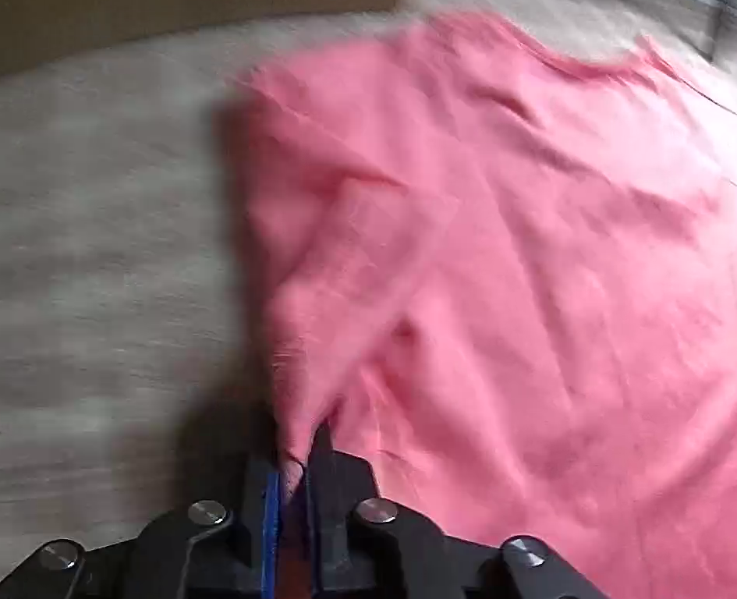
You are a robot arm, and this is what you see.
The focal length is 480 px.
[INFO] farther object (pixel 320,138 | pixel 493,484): pixel 320,138
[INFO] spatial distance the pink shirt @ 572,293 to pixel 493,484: 7.4 centimeters
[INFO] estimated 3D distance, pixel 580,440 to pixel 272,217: 12.4 centimeters
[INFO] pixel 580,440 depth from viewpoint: 14.1 centimeters
